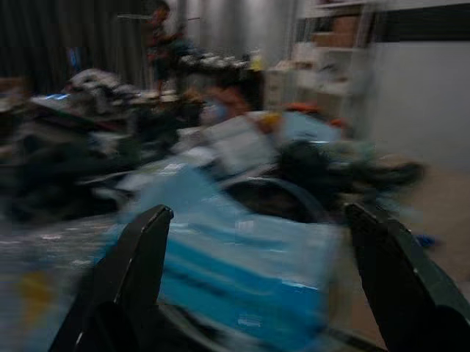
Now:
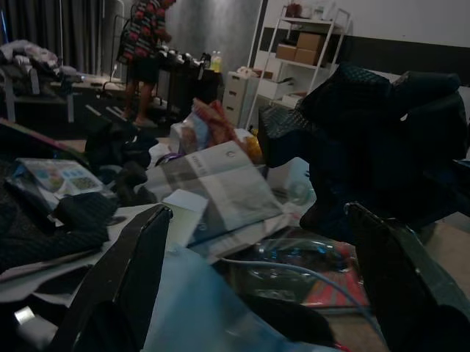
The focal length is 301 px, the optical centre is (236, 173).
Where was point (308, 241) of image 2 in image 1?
hidden
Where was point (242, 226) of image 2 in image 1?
[242, 171]
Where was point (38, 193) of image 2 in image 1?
[103, 151]
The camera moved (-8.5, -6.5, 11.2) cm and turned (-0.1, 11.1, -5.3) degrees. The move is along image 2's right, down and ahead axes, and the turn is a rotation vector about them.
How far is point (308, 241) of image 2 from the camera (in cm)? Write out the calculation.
Match in image 1: hidden, so can't triangulate
Depth by eye ≈ 33.7 cm
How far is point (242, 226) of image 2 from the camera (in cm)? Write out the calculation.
Match in image 1: (242, 171)
Lens distortion: small
With the camera's turn undone = (242, 171) rotated by (0.1, -11.1, 5.3) degrees = (183, 168)
Disparity in x = 183 − 242 = -59 px
Pixels from centre = 183 − 236 = -53 px
Depth = (focal length × move right − pixels from centre × move ahead) / disparity = (301 × (-8.5) − (-53) × 11.2) / (-59) = (-2558.5 − (-593.6)) / (-59) = -1964.9 / (-59) = 33.3 cm
